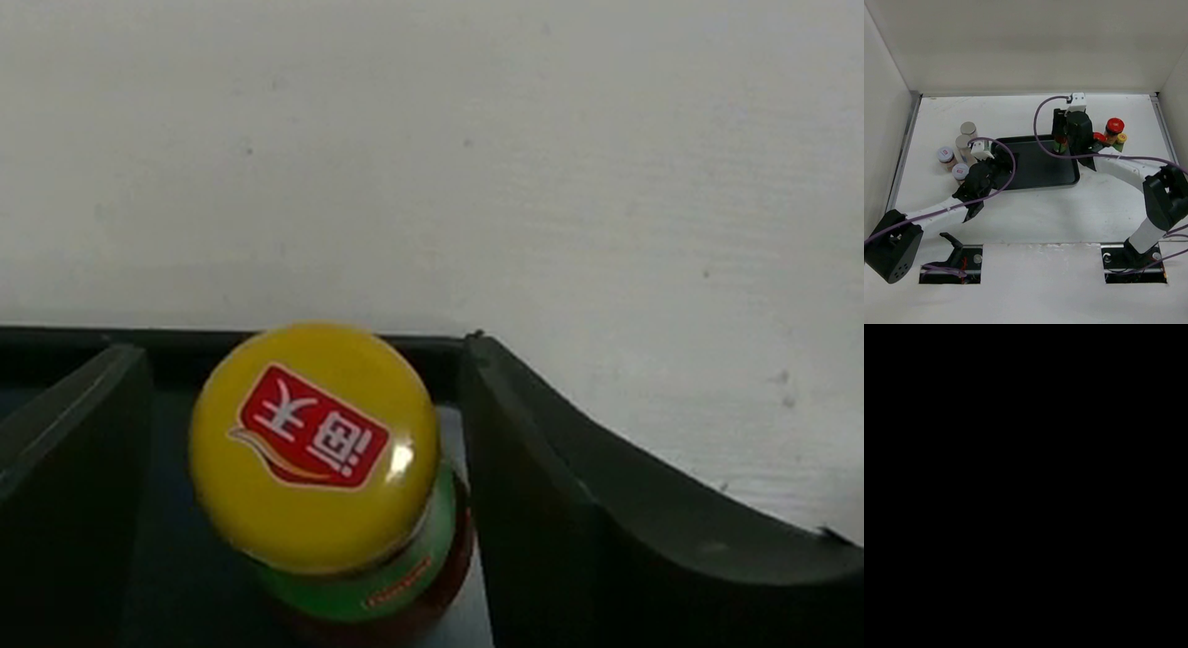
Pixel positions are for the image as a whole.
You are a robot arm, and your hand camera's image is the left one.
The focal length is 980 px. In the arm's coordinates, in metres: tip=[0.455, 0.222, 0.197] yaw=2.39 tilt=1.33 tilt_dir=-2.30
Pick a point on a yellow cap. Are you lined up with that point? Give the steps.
Yellow cap: at (313, 448)
Where the gripper would land if it went straight down: (303, 364)
Error right in the image ≈ 0.004 m
Error up in the image ≈ -0.017 m
Image right, in the arm's axes = (cos(yaw), sin(yaw)) = (cos(2.39), sin(2.39)) = (-0.731, 0.683)
Image up, in the arm's axes = (-sin(yaw), cos(yaw)) = (-0.683, -0.731)
Move = error right × image right + error up × image up = 0.004 × (-0.731, 0.683) + (-0.017) × (-0.683, -0.731) = (0.009, 0.015) m
New position = tip + move = (0.455, 0.222) + (0.009, 0.015) = (0.464, 0.237) m
Distance to move = √(0.009² + 0.015²) = 0.017 m
Lined up (within 0.02 m)? 0.017 < 0.02, so yes
